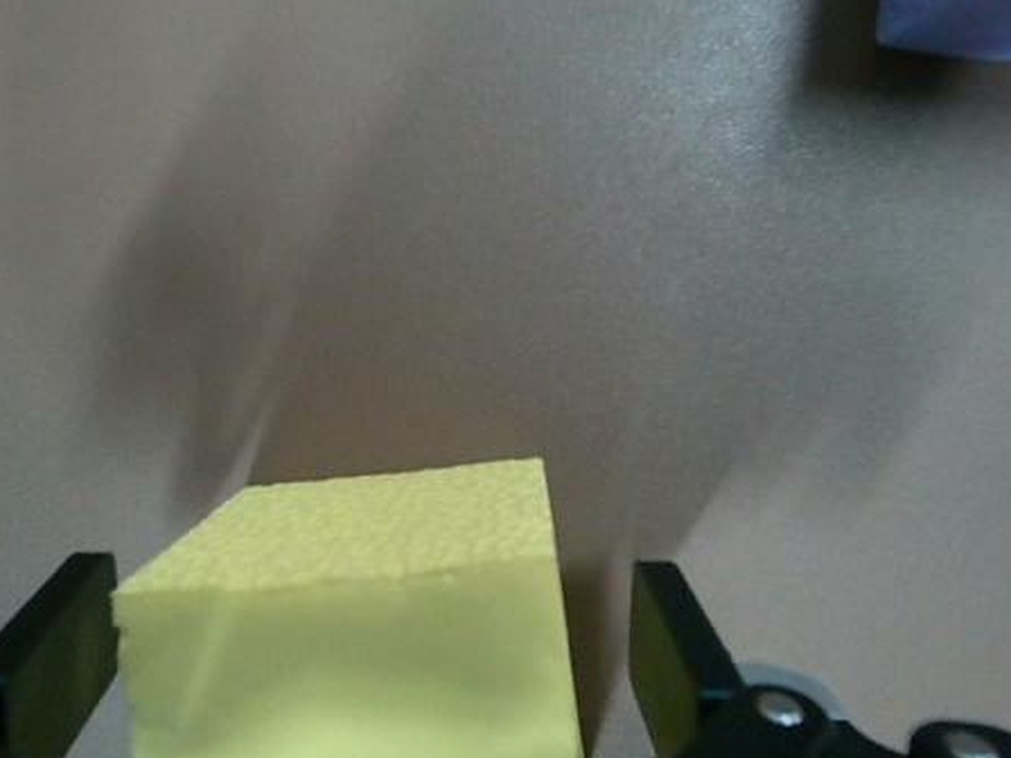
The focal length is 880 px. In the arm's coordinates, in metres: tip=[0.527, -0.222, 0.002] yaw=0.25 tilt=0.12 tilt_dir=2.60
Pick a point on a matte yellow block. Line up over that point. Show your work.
Matte yellow block: pixel (346, 644)
Where the gripper would land: (376, 606)
Error right in the picture ≈ 0.005 m (measured in the arm's xy plane; from this camera angle, the point appears left of the landing spot)
Error up in the picture ≈ 0.015 m (measured in the arm's xy plane; from this camera angle, the point appears below the landing spot)
Picture right, in the arm's axes = (cos(yaw), sin(yaw)) = (cos(0.25), sin(0.25)) = (0.969, 0.247)
Picture up, in the arm's axes = (-sin(yaw), cos(yaw)) = (-0.247, 0.969)
Move = error right × picture right + error up × picture up = 0.005 × (0.969, 0.247) + 0.015 × (-0.247, 0.969) = (0.001, 0.016) m
Target = tip + move = (0.527, -0.222) + (0.001, 0.016) = (0.528, -0.206) m
Length of the move = √(0.001² + 0.016²) = 0.016 m
Lined up already (within 0.02 m)? 0.016 < 0.02, so yes
